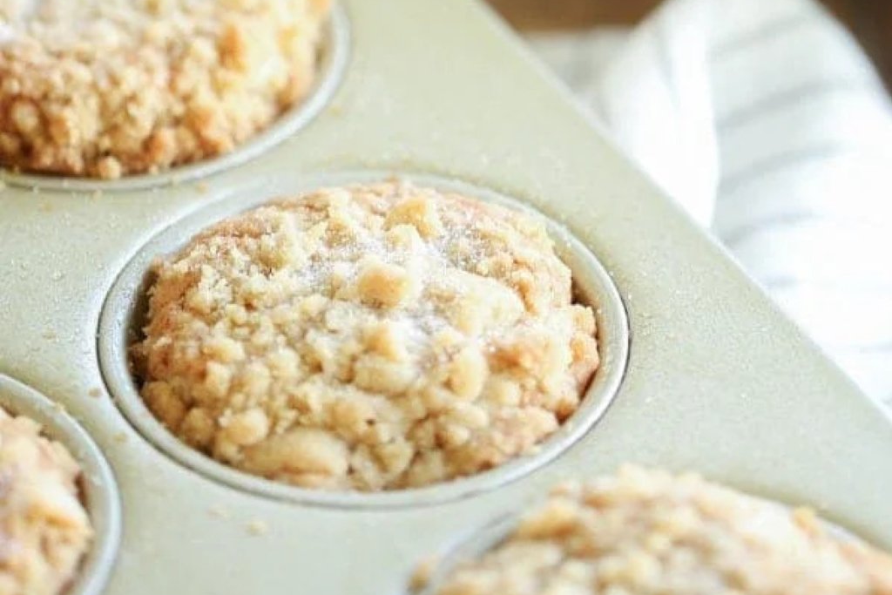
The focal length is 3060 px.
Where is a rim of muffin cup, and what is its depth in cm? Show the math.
Location: (441, 492)
Edge pixels: (97, 337), (624, 356)
Span in the image = sqrt((624 - 97)^2 + (356 - 337)^2) = 527 px
Physical span ≈ 7.6 cm
Depth = focal length * physical span / span in the image = 3060 * 7.6 / 527 = 44.1 cm
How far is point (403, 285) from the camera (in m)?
0.442
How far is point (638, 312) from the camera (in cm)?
44.5
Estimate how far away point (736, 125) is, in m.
0.534
